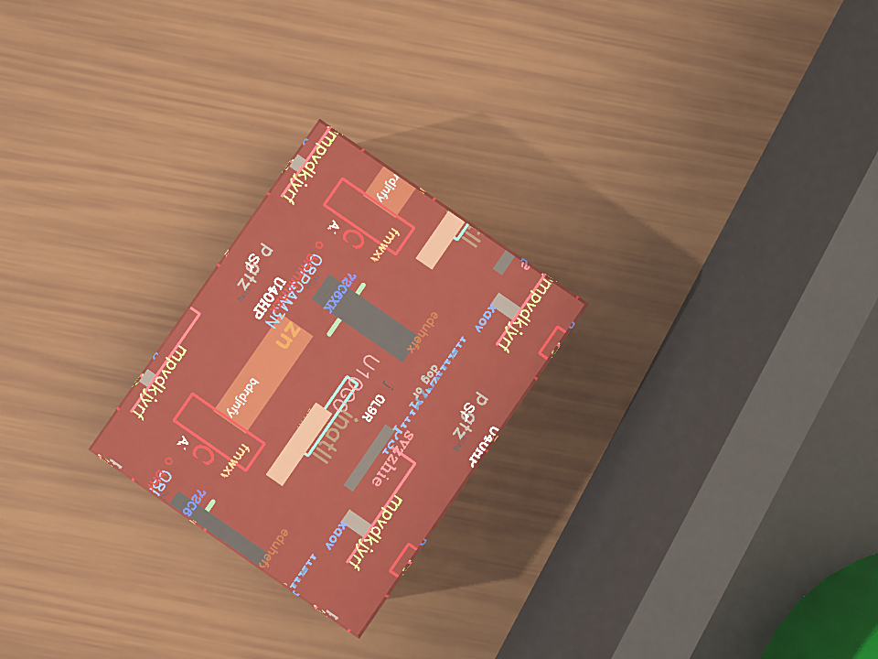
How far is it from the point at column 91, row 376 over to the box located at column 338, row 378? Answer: 7.3 centimetres
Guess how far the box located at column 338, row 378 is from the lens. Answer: 18.8 centimetres
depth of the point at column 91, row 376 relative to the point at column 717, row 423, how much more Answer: 6.7 centimetres
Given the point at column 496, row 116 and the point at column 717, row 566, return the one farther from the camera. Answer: the point at column 496, row 116
